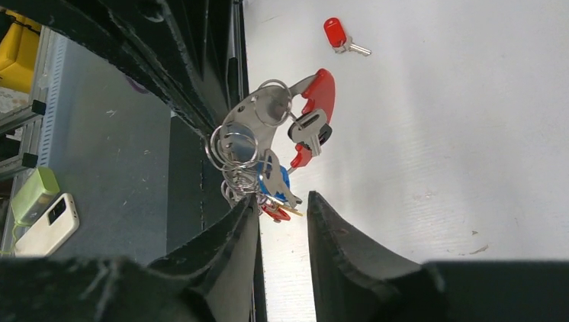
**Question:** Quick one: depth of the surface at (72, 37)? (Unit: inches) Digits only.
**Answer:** 4.6

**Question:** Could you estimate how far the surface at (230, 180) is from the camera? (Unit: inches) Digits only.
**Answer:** 7.4

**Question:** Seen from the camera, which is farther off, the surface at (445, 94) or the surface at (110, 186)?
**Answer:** surface at (110, 186)

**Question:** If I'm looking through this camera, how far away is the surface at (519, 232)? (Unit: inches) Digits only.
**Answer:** 11.7

